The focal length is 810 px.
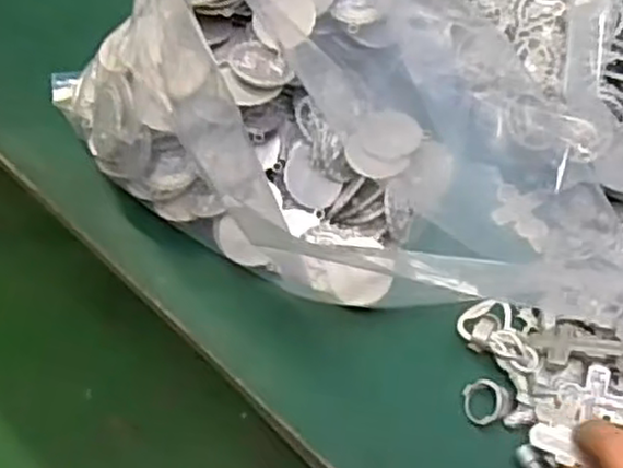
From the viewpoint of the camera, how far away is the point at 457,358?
43.1 centimetres

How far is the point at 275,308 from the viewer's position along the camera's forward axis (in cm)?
47.0

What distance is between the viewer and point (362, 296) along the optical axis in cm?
45.7

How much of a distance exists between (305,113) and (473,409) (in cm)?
19.1

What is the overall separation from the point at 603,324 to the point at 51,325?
94.1 centimetres

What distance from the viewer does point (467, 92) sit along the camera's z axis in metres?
0.450

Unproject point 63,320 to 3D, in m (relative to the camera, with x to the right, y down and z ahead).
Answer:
(-0.349, 0.122, 1.183)

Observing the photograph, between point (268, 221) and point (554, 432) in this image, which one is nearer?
point (554, 432)

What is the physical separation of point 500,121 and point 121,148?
0.218 m

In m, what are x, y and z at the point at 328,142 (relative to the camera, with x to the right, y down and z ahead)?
(0.010, -0.054, 0.476)

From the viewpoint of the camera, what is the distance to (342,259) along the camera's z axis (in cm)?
46.2

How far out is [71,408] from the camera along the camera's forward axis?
119.5cm

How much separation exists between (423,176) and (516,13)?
0.372 feet

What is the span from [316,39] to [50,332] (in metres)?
0.869

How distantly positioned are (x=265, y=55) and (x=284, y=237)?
0.341ft

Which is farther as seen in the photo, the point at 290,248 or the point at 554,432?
the point at 290,248

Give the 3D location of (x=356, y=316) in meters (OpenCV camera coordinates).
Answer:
(0.026, 0.046, 0.457)

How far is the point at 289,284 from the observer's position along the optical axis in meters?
0.467

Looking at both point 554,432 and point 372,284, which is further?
point 372,284

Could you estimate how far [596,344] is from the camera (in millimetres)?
418

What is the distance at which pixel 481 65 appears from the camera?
47.1 cm
